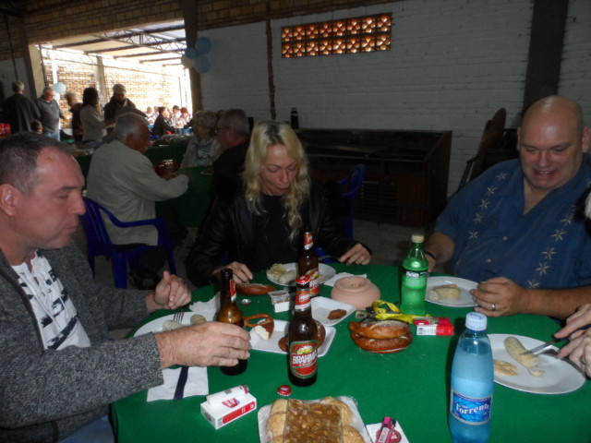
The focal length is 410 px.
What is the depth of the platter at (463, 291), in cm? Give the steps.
Opposite edges: (425, 298), (475, 303)
True span ≈ 15.7 cm
Apparent span = √((475 − 425)² + (303 − 298)²) = 50 px
Distance = focal length × true span ÷ apparent span = 410 × 15.7 ÷ 50 = 128.7 cm
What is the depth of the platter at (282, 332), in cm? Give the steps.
Opposite edges: (249, 333), (332, 342)
True span ≈ 20.7 cm
Apparent span = √((332 − 249)² + (342 − 333)²) = 83 px
Distance = focal length × true span ÷ apparent span = 410 × 20.7 ÷ 83 = 102.3 cm
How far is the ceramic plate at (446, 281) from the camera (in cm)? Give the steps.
Opposite edges: (425, 298), (476, 303)
True span ≈ 15.8 cm
Apparent span = √((476 − 425)² + (303 − 298)²) = 51 px
Distance = focal length × true span ÷ apparent span = 410 × 15.8 ÷ 51 = 127.0 cm
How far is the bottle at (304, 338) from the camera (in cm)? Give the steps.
Opposite edges: (302, 275), (302, 386)
True span ≈ 23.3 cm
Apparent span = 386 − 275 = 111 px
Distance = focal length × true span ÷ apparent span = 410 × 23.3 ÷ 111 = 86.1 cm
